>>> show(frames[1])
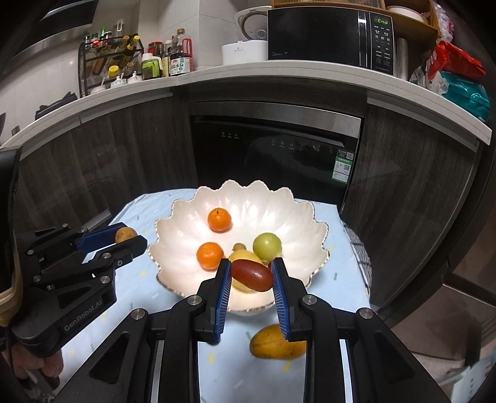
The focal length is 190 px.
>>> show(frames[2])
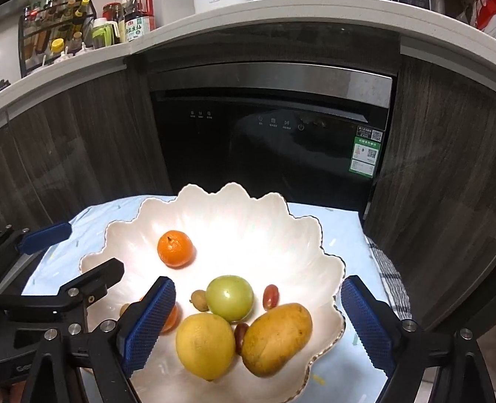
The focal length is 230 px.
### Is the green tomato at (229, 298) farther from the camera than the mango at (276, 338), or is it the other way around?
The green tomato

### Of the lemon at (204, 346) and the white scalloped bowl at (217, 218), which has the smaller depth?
The lemon

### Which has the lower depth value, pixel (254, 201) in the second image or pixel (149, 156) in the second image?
Pixel (254, 201) in the second image

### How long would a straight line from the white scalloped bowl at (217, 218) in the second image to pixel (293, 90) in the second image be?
Approx. 24.7 cm

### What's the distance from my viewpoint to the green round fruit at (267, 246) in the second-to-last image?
Approx. 29.0 cm

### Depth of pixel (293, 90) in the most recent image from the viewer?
Approx. 35.3 cm

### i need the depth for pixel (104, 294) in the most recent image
Approx. 11.3 cm

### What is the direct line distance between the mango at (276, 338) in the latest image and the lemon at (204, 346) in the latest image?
Approx. 5.9 cm

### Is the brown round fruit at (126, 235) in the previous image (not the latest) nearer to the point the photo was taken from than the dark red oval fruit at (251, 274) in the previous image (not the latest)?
Nope

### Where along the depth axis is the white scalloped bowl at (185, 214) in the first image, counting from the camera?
Approx. 36.1 cm

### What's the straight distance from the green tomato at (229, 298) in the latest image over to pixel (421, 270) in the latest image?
Approx. 43.2 cm

